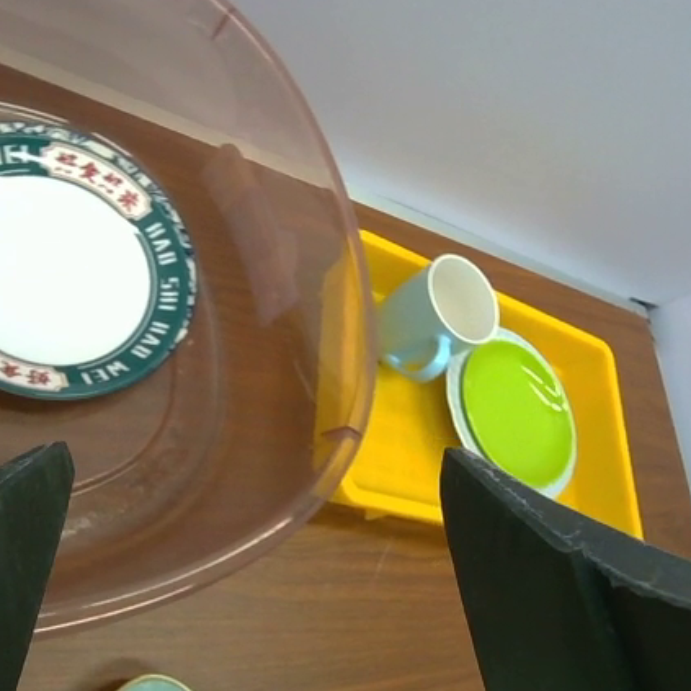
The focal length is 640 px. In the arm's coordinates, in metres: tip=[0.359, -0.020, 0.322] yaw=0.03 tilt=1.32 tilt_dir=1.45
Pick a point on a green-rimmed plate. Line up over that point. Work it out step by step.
Green-rimmed plate: at (40, 257)
Spot straight below the gripper: (21, 576)
Gap right in the image ≈ -0.026 m (as if seen from straight overhead; perspective puts the point's pixel right of the landing spot)
Gap up in the image ≈ 0.216 m
Image right, in the arm's axes = (cos(yaw), sin(yaw)) = (cos(0.03), sin(0.03)) = (1.000, 0.030)
Image up, in the arm's axes = (-sin(yaw), cos(yaw)) = (-0.030, 1.000)
Move = gap right × image right + gap up × image up = -0.026 × (1.000, 0.030) + 0.216 × (-0.030, 1.000) = (-0.032, 0.215) m
Goal = tip + move = (0.359, -0.020) + (-0.032, 0.215) = (0.327, 0.195) m
Length of the move = √((-0.032)² + 0.215²) = 0.217 m
Already lined up (within 0.02 m)? 0.217 ≥ 0.02, so no
